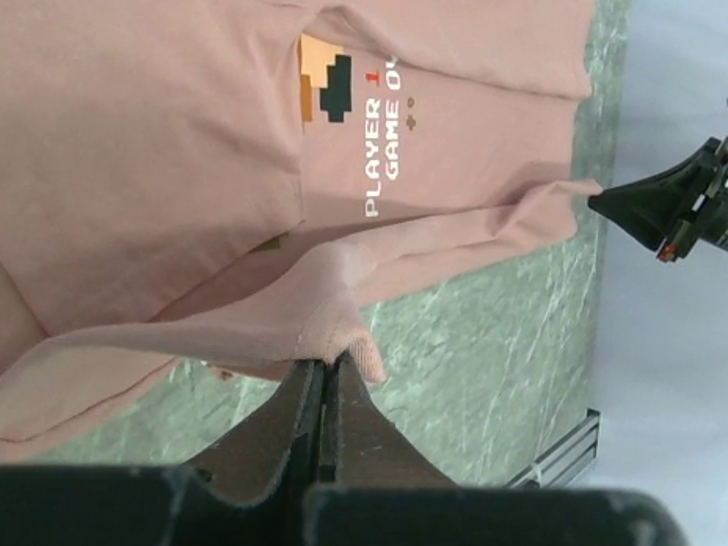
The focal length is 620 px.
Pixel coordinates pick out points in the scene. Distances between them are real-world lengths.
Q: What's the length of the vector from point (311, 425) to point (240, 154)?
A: 261 millimeters
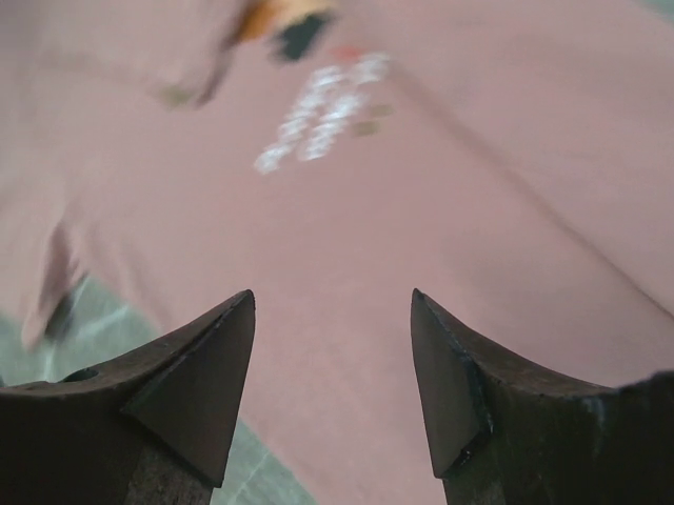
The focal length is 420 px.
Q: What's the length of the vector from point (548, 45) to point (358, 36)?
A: 113 millimeters
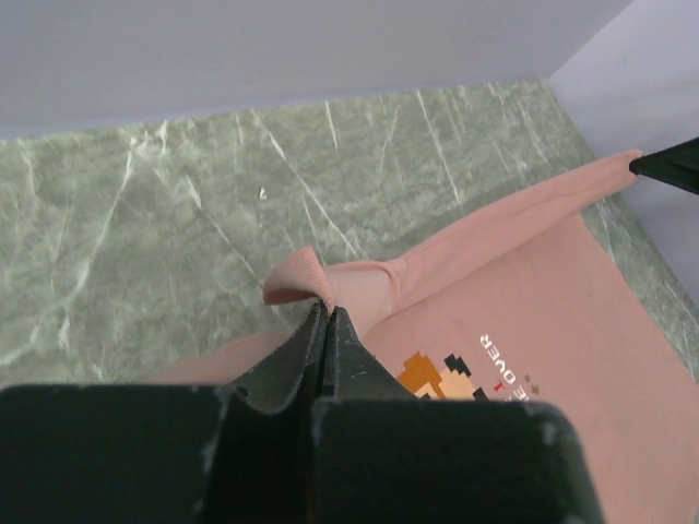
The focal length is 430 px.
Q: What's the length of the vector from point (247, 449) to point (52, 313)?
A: 297 millimeters
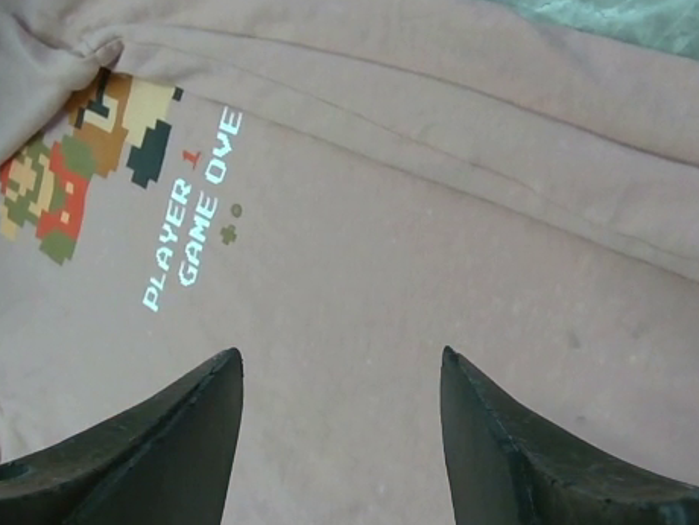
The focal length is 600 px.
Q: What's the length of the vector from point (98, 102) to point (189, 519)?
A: 337 millimeters
